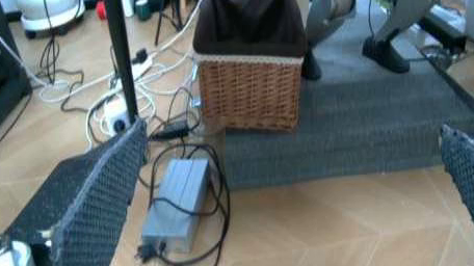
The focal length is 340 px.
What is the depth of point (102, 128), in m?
1.38
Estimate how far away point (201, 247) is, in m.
0.92
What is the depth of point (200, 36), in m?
0.96
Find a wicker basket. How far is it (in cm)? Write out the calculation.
Location: (248, 90)
Edges: (200, 90), (299, 94)
Span in pixels = √((299 − 200)² + (94 − 90)²) = 99 px
Physical span ≈ 29.2 cm
Depth = focal length × physical span ÷ span in pixels = 340 × 29.2 ÷ 99 = 100.3 cm
